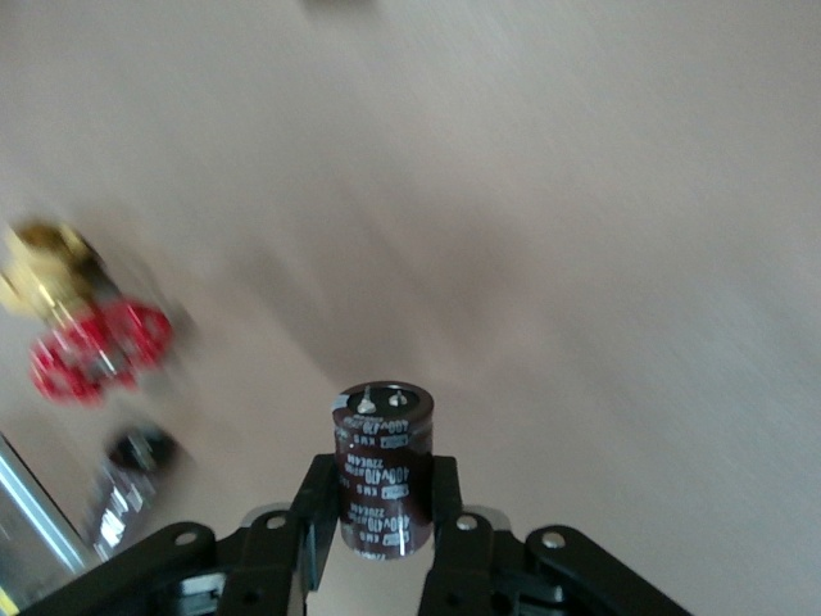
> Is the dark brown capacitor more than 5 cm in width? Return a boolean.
False
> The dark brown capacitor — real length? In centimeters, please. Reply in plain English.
It measures roughly 4.9 cm.
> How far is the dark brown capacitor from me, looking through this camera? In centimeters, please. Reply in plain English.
Its depth is about 13.1 cm.
